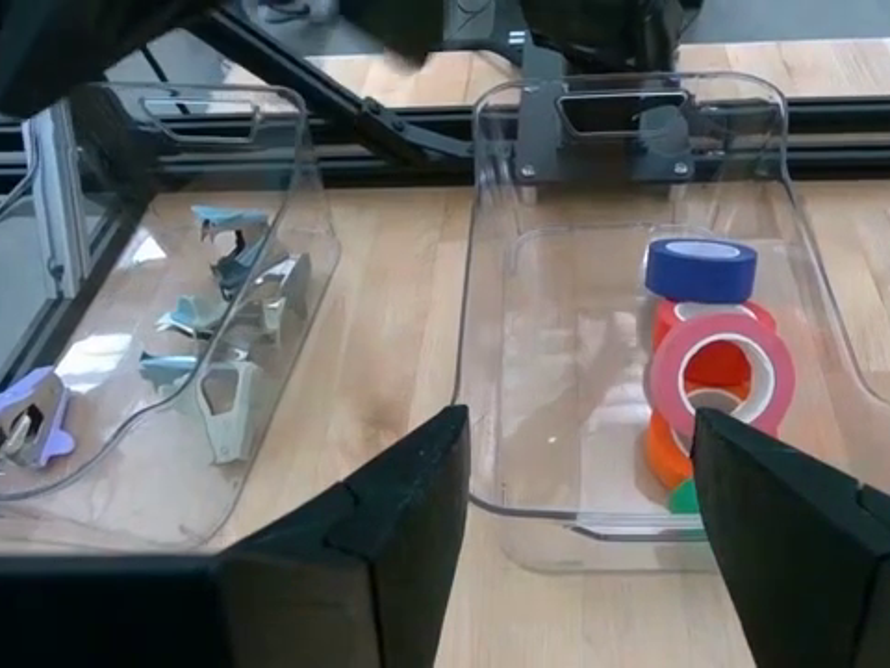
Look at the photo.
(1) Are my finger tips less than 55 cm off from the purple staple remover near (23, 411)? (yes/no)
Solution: Yes.
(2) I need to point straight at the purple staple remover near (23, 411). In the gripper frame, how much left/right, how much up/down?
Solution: Left: 28.4 cm, then down: 9.7 cm.
